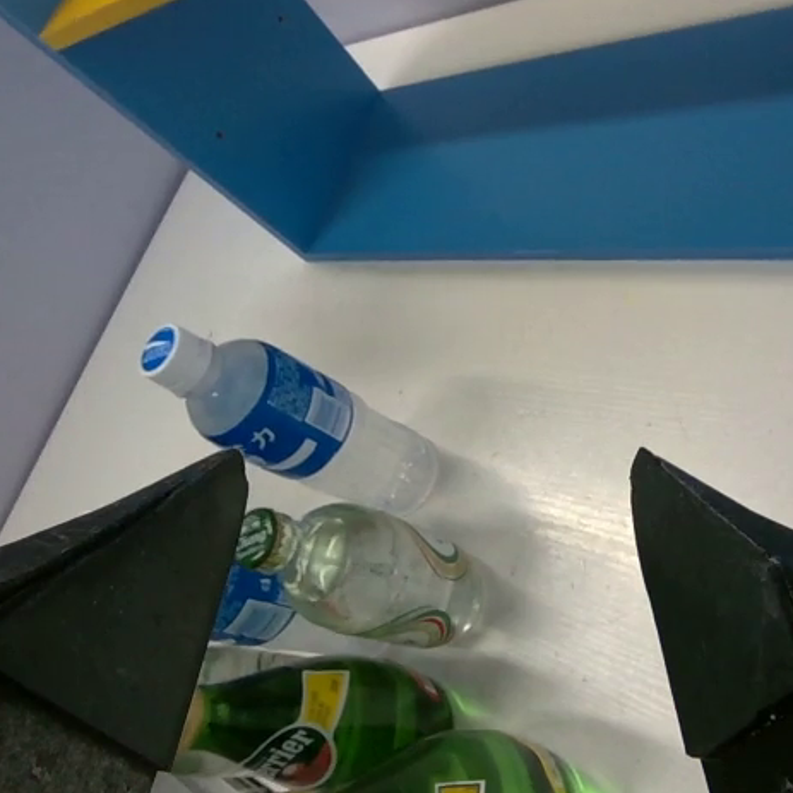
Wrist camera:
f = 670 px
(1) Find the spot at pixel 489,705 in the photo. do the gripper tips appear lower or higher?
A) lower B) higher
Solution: B
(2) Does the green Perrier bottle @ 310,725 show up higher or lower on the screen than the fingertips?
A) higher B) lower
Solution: B
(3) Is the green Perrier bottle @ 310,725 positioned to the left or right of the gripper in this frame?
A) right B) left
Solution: B
